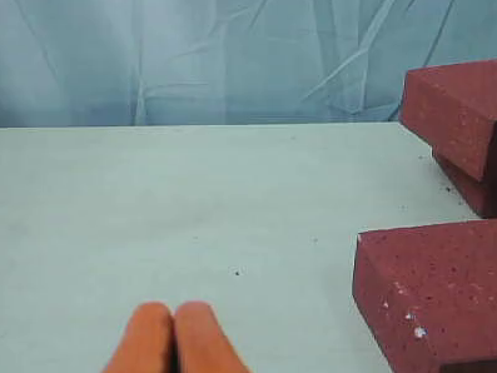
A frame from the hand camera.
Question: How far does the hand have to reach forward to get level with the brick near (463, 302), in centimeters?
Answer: 19.2 cm

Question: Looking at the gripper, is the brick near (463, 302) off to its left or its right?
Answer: right

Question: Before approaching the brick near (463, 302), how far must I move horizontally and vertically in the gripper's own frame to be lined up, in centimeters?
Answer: 16.0 cm right; 10.4 cm down

